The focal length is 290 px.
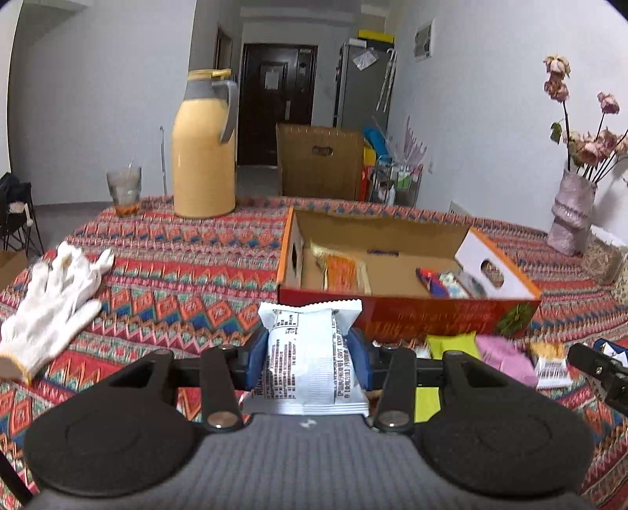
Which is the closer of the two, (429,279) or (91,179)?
(429,279)

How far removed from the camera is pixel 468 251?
465 millimetres

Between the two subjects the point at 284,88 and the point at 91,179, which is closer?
the point at 91,179

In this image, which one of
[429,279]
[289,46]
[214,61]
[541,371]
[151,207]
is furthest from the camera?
[289,46]

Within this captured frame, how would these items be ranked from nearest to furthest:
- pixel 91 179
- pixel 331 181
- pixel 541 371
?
pixel 541 371 < pixel 331 181 < pixel 91 179

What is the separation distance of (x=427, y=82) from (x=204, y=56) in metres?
2.198

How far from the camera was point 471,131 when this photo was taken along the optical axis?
1.323m

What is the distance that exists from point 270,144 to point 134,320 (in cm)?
468.3

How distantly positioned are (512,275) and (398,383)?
1.226 feet

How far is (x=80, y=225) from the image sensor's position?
7.351ft

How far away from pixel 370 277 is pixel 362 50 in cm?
299.6

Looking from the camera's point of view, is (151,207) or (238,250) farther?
(151,207)

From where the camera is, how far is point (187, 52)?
1.973m

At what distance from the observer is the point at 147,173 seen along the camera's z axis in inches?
98.45

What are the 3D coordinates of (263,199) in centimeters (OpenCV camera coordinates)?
(-11.5, -15.4, 70.4)

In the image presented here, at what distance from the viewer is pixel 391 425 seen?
59mm

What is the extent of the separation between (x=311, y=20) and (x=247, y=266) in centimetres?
479.5

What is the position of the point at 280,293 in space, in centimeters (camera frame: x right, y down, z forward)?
(-2.7, 2.9, 26.8)

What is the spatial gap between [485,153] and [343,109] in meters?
1.894

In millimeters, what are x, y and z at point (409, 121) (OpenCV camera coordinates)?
(856, -1211, 2212)

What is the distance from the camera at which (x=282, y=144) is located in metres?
1.115

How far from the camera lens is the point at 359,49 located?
2406mm

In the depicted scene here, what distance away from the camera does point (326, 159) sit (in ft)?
3.896
